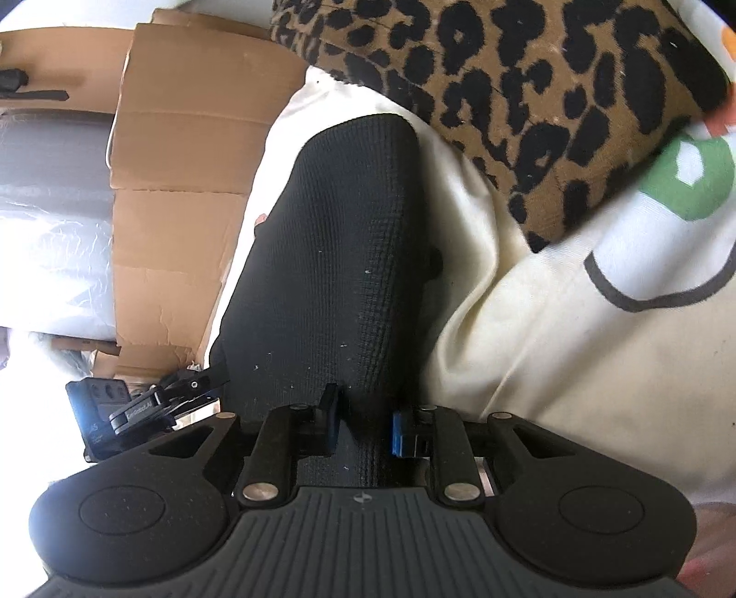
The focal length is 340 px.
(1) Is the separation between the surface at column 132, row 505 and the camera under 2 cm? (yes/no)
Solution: no
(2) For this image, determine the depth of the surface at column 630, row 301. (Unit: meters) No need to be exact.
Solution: 0.07
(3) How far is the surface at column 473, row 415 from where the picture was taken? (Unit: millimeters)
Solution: 114
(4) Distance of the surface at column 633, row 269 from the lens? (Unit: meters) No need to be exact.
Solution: 0.07
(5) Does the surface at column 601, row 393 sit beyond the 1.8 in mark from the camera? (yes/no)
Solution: yes
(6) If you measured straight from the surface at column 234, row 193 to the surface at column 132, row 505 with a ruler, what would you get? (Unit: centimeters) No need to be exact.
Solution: 50
